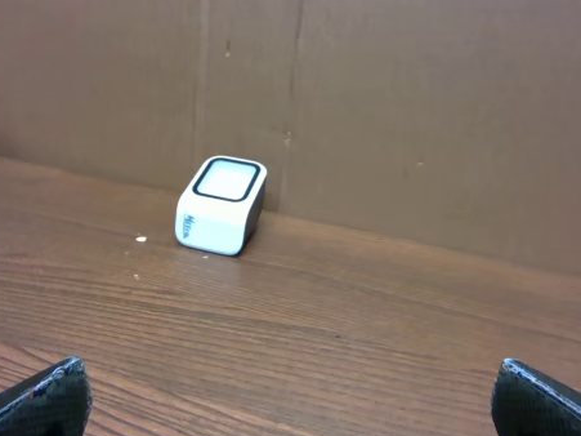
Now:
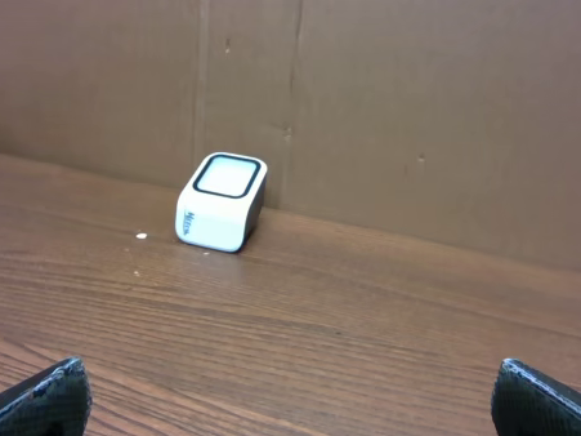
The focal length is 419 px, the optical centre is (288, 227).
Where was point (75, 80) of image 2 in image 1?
[75, 84]
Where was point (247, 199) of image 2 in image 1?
[247, 202]
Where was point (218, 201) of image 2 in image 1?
[218, 205]
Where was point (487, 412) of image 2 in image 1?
[487, 415]
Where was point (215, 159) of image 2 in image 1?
[215, 162]
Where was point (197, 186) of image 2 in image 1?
[197, 189]
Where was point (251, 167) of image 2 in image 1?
[251, 170]
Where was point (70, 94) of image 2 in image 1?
[70, 98]
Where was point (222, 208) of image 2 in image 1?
[221, 211]
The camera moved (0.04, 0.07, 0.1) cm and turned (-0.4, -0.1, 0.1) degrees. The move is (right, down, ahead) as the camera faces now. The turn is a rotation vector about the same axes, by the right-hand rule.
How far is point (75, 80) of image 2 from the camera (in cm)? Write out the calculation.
In image 1: (75, 84)
Lens distortion: small
Corrected for the turn = (75, 84) rotated by (0.4, 0.1, -0.1) degrees = (75, 81)
Disparity in y = 81 - 80 = 1 px, too small to triangulate
Depth ~ 67.5 cm
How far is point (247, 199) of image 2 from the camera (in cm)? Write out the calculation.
In image 1: (247, 202)
Lens distortion: small
Corrected for the turn = (247, 202) rotated by (0.4, 0.1, -0.1) degrees = (248, 199)
Disparity in x = 248 - 247 = 1 px, too small to triangulate
Depth ~ 51.5 cm
